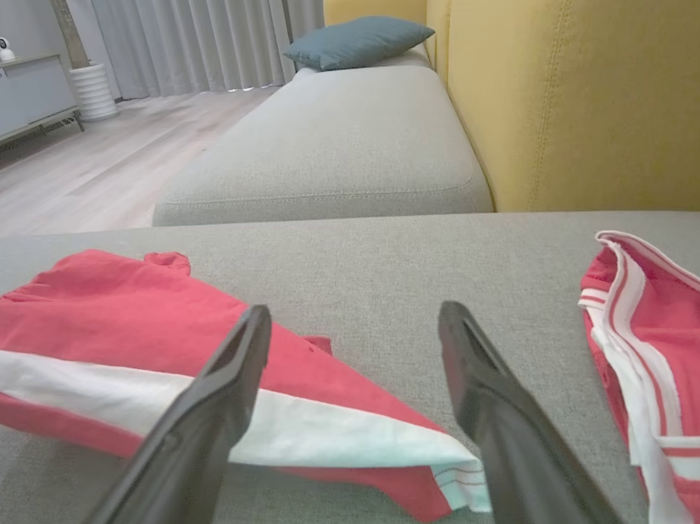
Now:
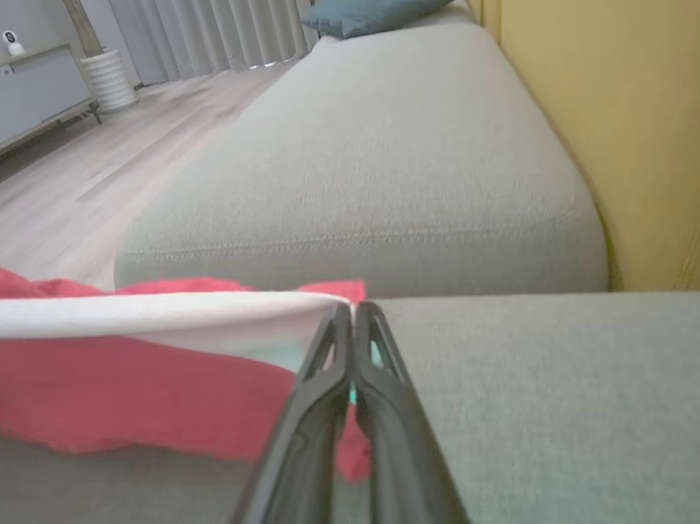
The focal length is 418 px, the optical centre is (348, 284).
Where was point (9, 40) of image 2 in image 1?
[1, 46]
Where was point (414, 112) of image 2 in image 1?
[375, 123]
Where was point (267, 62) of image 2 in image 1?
[245, 87]
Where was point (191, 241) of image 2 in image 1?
[217, 195]
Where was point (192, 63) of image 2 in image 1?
[173, 83]
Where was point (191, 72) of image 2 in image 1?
[172, 90]
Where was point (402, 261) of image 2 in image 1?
[362, 209]
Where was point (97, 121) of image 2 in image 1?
[80, 128]
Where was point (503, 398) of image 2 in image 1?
[406, 233]
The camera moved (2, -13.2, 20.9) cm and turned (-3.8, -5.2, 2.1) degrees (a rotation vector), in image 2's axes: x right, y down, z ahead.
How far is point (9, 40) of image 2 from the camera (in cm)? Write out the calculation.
Match in image 1: (1, 46)
Lens distortion: too large to triangulate
Estimated depth: about 239.9 cm
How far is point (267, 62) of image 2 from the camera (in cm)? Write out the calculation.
Match in image 1: (245, 87)
Lens distortion: small
With the camera's turn undone = (245, 87) rotated by (3.8, 5.2, -2.1) degrees = (274, 60)
Shift in x = 274 - 267 = 7 px, too small to triangulate
Estimated depth: about 335.2 cm
